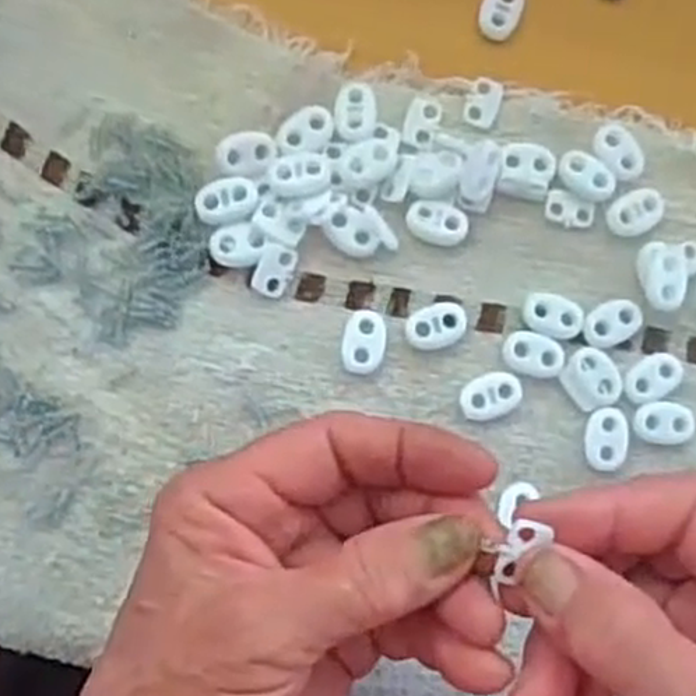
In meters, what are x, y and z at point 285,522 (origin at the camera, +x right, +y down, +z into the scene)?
(-0.017, 0.048, 0.290)

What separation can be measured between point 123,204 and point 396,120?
10.2cm

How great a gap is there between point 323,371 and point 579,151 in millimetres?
124

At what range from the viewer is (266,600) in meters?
0.26

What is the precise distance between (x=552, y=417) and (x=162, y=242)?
15.2 cm

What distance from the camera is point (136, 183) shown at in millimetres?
374

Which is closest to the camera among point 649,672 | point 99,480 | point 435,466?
point 649,672

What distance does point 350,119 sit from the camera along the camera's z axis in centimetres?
37.6

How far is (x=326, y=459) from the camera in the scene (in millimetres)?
288

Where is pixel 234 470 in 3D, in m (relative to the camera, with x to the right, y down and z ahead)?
(-0.031, 0.033, 0.285)

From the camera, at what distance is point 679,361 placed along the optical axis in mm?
376

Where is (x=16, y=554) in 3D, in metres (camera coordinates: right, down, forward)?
(-0.111, 0.069, 0.360)

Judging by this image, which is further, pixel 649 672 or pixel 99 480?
pixel 99 480

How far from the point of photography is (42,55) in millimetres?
377

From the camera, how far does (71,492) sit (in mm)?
365

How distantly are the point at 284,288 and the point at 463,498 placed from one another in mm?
120

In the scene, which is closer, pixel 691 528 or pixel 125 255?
pixel 691 528

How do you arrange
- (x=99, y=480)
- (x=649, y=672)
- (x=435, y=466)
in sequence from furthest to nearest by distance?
(x=99, y=480)
(x=435, y=466)
(x=649, y=672)

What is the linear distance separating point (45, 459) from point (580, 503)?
18.8cm

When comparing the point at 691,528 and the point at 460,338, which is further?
the point at 460,338

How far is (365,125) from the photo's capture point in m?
0.38

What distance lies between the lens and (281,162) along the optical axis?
37.1 centimetres
